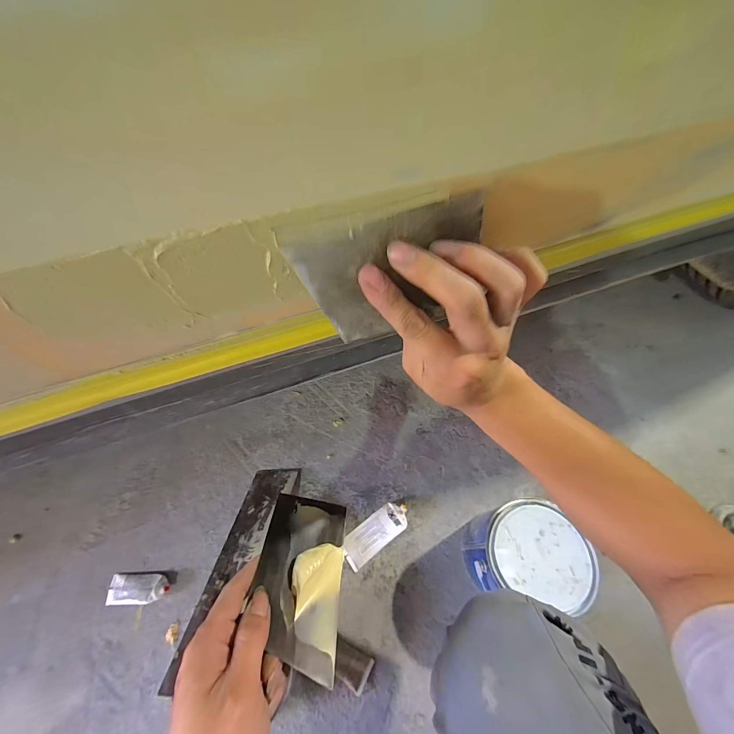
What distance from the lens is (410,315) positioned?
19.3cm

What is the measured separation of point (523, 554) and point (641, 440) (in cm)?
44.6

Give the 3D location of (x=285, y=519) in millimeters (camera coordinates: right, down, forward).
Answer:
(-81, 151, 320)

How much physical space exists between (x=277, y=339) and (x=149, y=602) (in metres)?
0.578

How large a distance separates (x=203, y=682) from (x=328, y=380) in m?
0.586

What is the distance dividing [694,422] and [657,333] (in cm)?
24.5

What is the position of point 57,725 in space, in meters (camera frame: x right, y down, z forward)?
(-0.446, 0.517, 0.466)

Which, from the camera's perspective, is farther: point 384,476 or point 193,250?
point 384,476

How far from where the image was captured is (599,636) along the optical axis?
54.5 centimetres

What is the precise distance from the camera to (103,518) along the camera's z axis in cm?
60.8

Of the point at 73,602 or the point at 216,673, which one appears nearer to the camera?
the point at 216,673

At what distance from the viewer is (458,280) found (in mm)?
173

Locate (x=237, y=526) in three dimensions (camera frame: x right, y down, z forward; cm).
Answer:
(-22.8, 28.2, 57.0)

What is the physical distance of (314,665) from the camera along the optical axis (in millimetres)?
233

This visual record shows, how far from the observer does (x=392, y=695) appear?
488mm

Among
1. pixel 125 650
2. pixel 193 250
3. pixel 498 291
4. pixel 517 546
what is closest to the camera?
pixel 193 250

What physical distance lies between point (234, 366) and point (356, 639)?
52.3cm

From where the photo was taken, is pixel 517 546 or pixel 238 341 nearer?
pixel 238 341

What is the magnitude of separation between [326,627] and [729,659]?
25.7 centimetres

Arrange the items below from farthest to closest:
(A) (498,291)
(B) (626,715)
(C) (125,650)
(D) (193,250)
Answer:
(C) (125,650) → (B) (626,715) → (A) (498,291) → (D) (193,250)

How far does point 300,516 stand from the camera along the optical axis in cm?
32.7

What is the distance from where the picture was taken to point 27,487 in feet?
2.038

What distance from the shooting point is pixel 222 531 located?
1.969ft
